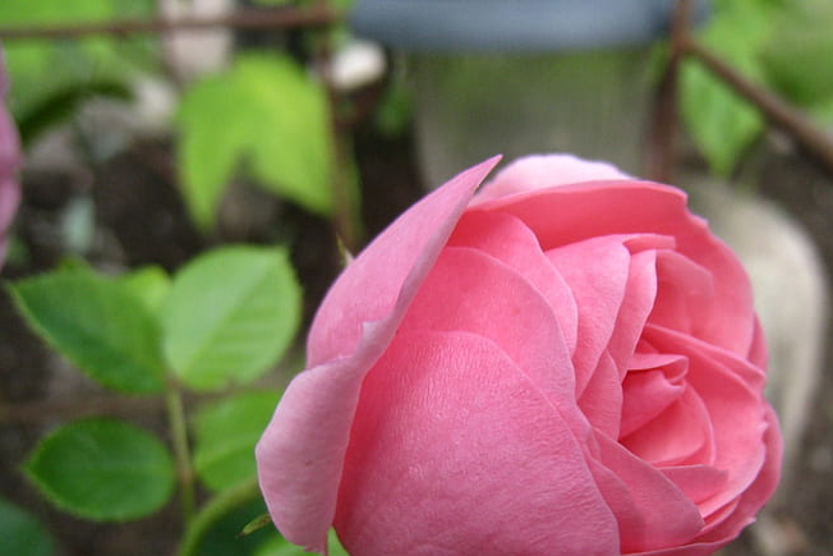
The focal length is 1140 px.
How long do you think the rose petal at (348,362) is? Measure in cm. 5.1
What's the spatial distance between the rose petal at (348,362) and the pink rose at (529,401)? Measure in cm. 2.2
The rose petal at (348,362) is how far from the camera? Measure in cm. 13.0
